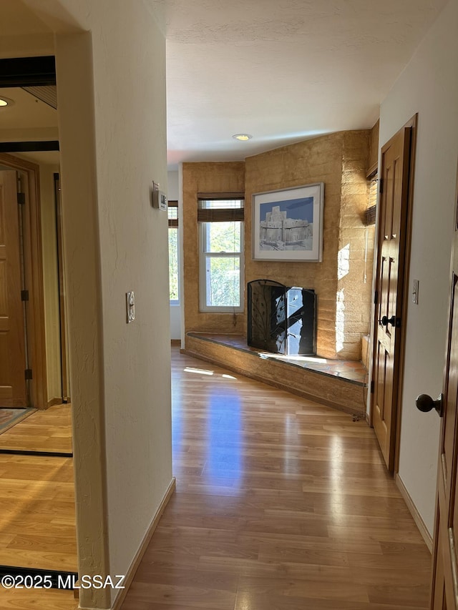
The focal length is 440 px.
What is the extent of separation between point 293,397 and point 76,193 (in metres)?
3.36

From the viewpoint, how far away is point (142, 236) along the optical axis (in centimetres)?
200

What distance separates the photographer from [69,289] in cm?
151

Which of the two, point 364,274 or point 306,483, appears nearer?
point 306,483

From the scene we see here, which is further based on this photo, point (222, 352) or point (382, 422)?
point (222, 352)

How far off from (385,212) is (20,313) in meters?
3.02

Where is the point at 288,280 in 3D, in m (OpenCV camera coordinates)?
(0.66, -0.27, 4.92)

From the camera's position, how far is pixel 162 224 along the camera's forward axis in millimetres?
2359

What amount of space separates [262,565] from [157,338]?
1.17m

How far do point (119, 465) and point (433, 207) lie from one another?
1.88 m

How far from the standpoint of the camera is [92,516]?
160 cm

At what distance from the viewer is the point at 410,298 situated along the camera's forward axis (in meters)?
2.54

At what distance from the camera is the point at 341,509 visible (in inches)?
96.1

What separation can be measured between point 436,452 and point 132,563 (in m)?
1.45

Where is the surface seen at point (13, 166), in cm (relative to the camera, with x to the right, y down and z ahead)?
(-161, -104, 330)

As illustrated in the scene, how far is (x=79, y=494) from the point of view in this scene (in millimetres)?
1597

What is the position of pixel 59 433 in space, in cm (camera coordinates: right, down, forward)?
(-128, 96, 332)

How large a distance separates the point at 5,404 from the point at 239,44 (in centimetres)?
331

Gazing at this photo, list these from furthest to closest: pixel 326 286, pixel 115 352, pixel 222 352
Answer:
pixel 222 352 > pixel 326 286 > pixel 115 352

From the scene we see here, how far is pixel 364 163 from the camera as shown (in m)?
4.19

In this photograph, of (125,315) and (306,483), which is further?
(306,483)

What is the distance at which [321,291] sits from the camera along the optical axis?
452cm

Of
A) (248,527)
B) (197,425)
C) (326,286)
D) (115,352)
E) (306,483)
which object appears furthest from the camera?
(326,286)
